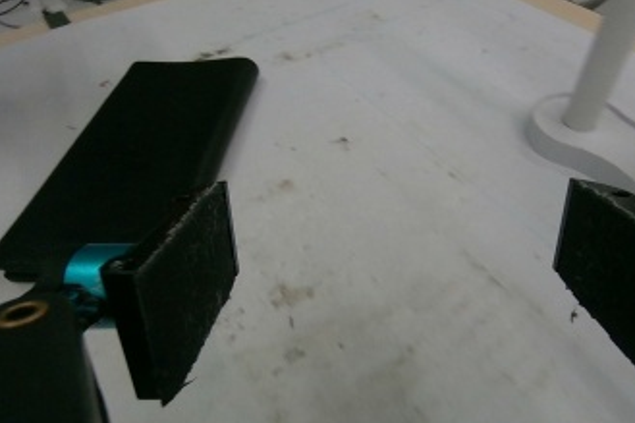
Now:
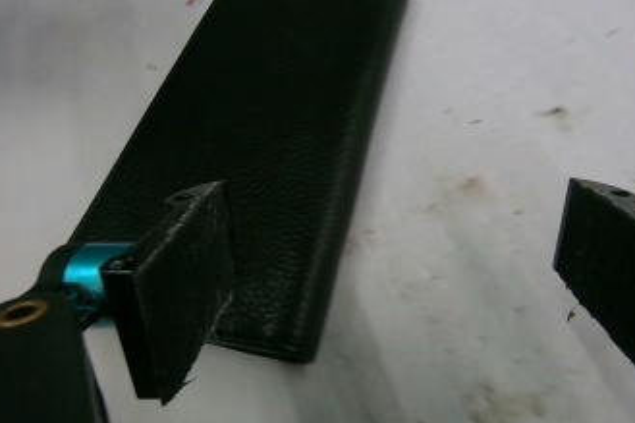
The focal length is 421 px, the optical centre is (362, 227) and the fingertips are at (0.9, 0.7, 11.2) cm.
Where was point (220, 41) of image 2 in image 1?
[122, 107]
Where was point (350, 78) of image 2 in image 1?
[209, 125]
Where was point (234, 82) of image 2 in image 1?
[130, 131]
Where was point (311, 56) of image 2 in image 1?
[185, 114]
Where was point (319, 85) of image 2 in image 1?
[188, 130]
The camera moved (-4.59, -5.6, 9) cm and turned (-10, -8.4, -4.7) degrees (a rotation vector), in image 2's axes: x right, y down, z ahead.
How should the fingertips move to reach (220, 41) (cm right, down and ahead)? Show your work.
Same point in image 1: (122, 107)
Lens distortion: small
Corrected for the turn = (122, 107) rotated by (10, 8.4, 4.7) degrees = (198, 17)
Shift in y = 17 - 41 = -24 px
Pixels from centre = 17 - 227 = -210 px
Depth = (focal length * move down - pixels from centre * move ahead) / shift = (421 * (-5.6) - (-210) * 9) / (-24) = (-2357.6 - (-1890)) / (-24) = -467.6 / (-24) = 19.5 cm
Right of the camera = (x - centre x) * depth / focal length = (220 - 362) * 19.5 / 421 = -6.6 cm
Down from the camera = (y - centre y) * depth / focal length = (41 - 227) * 19.5 / 421 = -8.6 cm
From the fingertips = (right, down, depth) - fingertips = (-6.6, -8.6, 19.5) - (0.9, 0.7, 11.2) = (-7.5, -9.3, 8.3) cm
Is that point where the fingertips would close? no
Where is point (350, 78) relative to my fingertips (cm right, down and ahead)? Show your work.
Same point in image 1: (209, 125)
Lens distortion: small
Corrected for the turn = (209, 125) rotated by (10, 8.4, 4.7) degrees = (281, 39)
Shift in x = 281 - 350 = -69 px
Pixels from centre = 281 - 362 = -81 px
Depth = (focal length * move right - pixels from centre * move ahead) / shift = (421 * (-4.59) - (-81) * 9) / (-69) = (-1932.39 - (-729)) / (-69) = -1203.39 / (-69) = 17.4 cm
Right of the camera = (x - centre x) * depth / focal length = (350 - 362) * 17.4 / 421 = -0.5 cm
Down from the camera = (y - centre y) * depth / focal length = (78 - 227) * 17.4 / 421 = -6.2 cm
From the fingertips = (right, down, depth) - fingertips = (-0.5, -6.2, 17.4) - (0.9, 0.7, 11.2) = (-1.4, -6.9, 6.2) cm
Is that point where the fingertips would close? no
